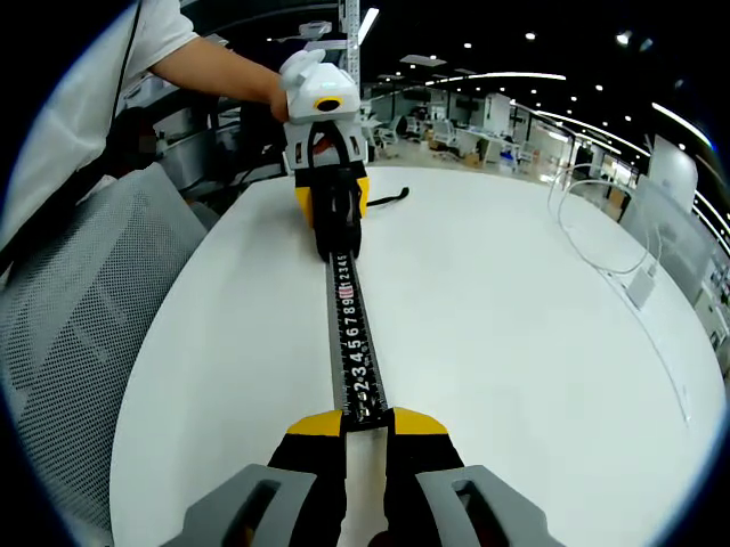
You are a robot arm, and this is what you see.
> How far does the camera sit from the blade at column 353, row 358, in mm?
approximately 142 millimetres
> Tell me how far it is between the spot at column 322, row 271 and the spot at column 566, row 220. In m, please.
approximately 0.503 metres
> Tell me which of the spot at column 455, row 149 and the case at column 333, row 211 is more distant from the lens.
the spot at column 455, row 149
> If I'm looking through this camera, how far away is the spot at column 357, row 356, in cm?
approximately 14.3 centimetres
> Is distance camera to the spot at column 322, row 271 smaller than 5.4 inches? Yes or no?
no
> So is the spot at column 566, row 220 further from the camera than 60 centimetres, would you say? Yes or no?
no
